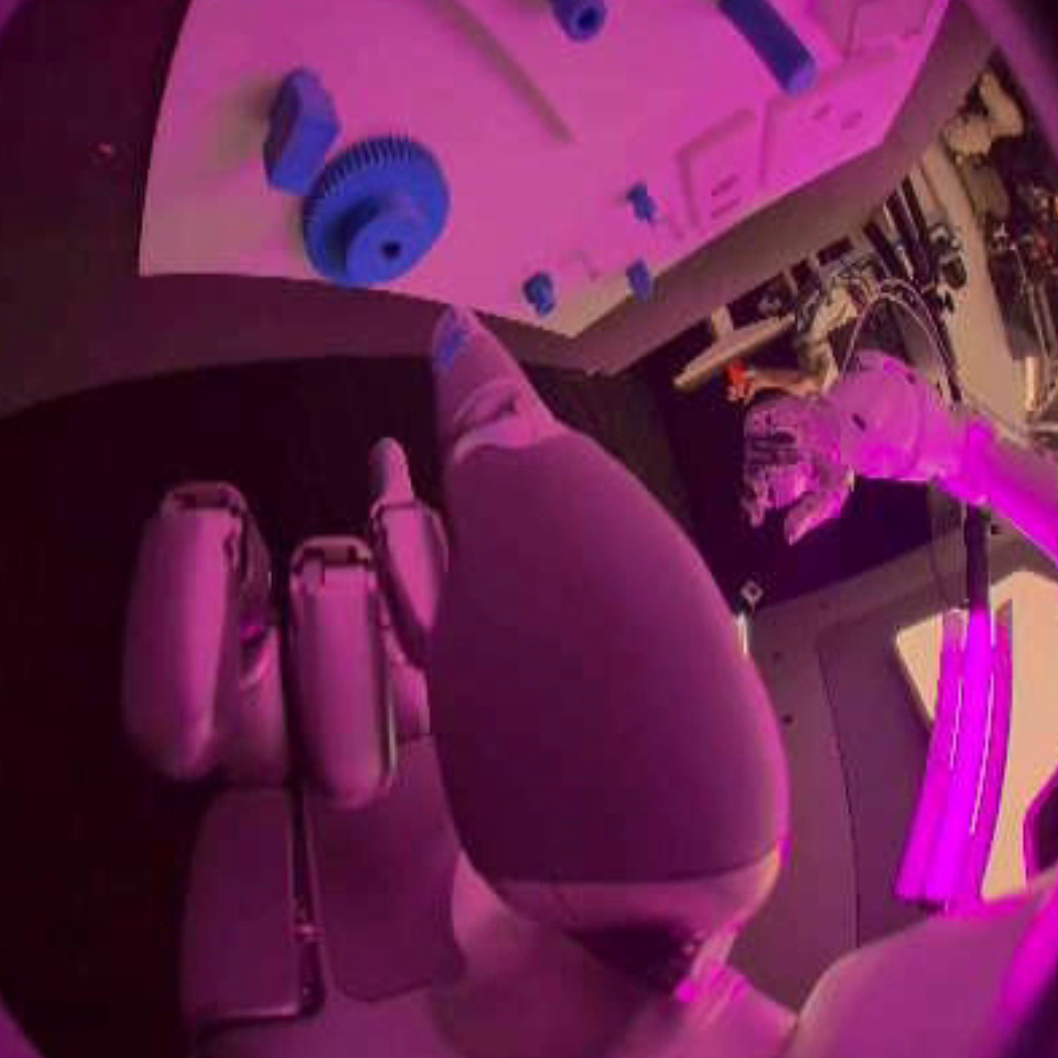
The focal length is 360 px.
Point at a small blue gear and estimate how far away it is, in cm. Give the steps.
Pixel: (377, 208)
Opposite edges: (374, 138), (374, 283)
Size in pixels = 283 - 138 = 145 px
Real size: about 4.7 cm
Distance from the camera = focal length * real size / size in pixels = 360 * 4.7 / 145 = 11.7 cm
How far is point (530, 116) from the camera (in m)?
0.11
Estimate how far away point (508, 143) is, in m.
0.12
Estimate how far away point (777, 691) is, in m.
1.53
